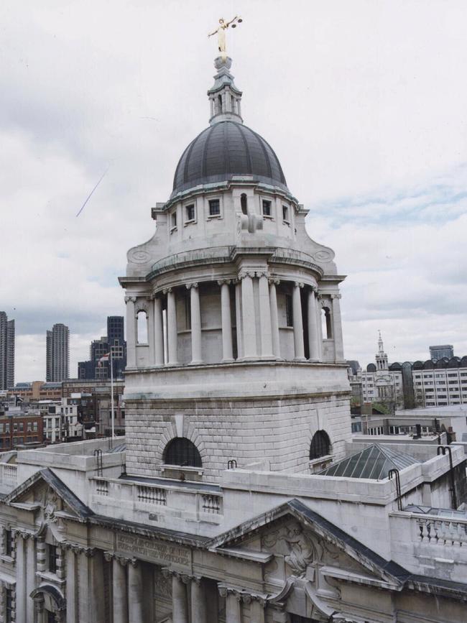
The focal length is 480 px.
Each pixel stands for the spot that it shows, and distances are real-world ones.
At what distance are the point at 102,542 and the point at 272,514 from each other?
10.5 metres

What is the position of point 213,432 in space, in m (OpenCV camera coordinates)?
(-1.02, 6.26, 25.00)

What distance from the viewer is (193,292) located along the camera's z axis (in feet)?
90.7

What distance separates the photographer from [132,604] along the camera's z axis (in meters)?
22.0

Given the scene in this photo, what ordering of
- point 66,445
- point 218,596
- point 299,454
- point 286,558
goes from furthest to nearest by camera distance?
point 66,445, point 299,454, point 218,596, point 286,558

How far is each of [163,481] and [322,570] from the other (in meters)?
12.0

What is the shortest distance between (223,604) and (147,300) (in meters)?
18.0

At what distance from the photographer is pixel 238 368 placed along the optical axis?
2503 centimetres

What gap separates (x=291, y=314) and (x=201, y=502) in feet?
45.6

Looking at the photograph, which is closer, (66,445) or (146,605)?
(146,605)

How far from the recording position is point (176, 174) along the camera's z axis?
33.2m

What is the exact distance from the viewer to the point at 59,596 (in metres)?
25.0

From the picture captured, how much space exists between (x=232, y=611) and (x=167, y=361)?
49.0ft

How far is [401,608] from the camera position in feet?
48.5

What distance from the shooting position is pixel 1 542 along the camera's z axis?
3014 centimetres

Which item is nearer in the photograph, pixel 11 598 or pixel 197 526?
pixel 197 526

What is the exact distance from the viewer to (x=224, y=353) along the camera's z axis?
87.2 ft

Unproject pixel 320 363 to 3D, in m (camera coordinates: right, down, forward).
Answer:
(5.08, 3.08, 28.31)

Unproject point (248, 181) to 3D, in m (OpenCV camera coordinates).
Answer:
(0.93, -7.83, 29.06)

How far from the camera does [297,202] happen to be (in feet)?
109

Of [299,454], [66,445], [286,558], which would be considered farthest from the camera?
[66,445]

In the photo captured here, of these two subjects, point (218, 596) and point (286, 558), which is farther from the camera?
point (218, 596)

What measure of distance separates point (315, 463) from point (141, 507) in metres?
9.68
